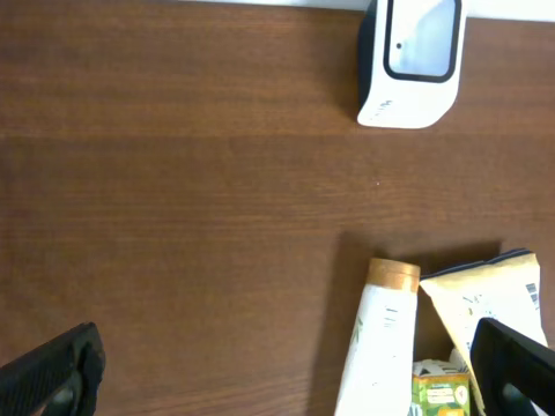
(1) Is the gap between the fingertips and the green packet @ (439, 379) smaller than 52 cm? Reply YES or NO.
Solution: YES
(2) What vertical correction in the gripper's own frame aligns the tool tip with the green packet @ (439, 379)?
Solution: down 21.7 cm
